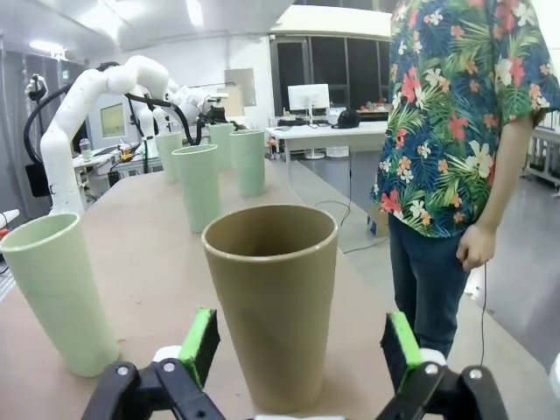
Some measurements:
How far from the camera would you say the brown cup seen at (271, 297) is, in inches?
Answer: 6.9in
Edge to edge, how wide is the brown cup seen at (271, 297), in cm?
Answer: 7.2cm
